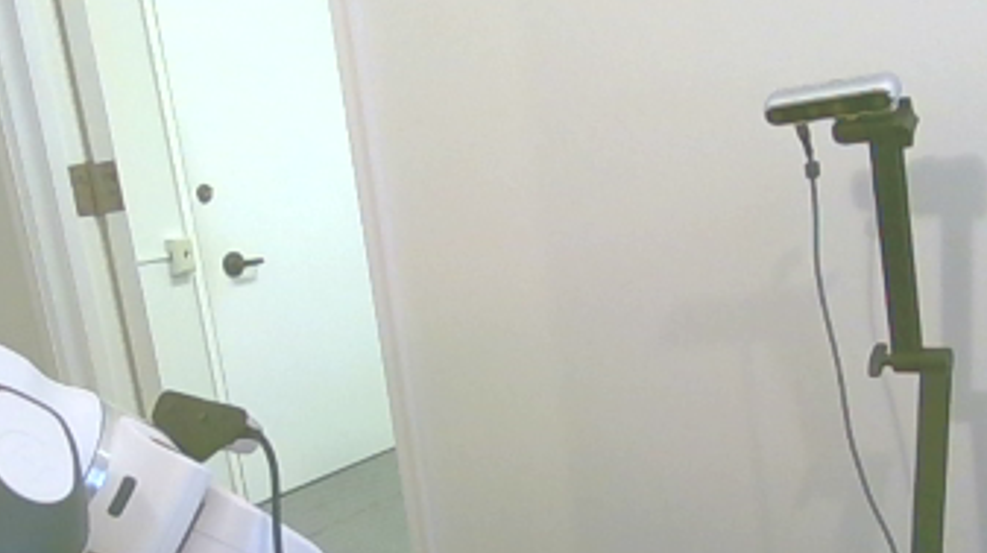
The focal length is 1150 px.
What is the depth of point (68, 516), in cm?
59.3
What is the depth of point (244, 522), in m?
0.594
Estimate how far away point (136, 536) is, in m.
0.581
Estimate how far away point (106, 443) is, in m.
0.600
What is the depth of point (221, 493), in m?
0.596
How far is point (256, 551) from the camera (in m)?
0.597
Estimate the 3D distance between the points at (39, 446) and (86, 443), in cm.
2.5
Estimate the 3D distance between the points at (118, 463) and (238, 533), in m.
0.074
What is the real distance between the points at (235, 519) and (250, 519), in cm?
0.7
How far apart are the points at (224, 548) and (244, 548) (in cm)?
1.0
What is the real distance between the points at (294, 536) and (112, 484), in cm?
9.7
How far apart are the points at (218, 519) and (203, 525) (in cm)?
0.8
